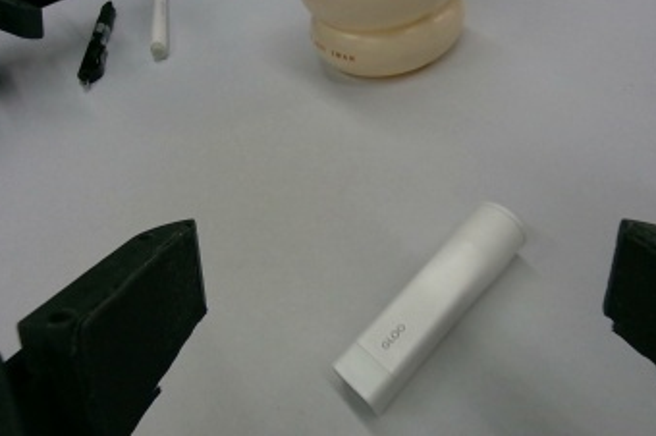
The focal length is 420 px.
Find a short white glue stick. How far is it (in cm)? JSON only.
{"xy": [429, 307], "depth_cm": 15.5}
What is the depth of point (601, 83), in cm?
23.4
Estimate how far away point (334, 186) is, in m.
0.218
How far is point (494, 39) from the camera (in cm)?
27.7
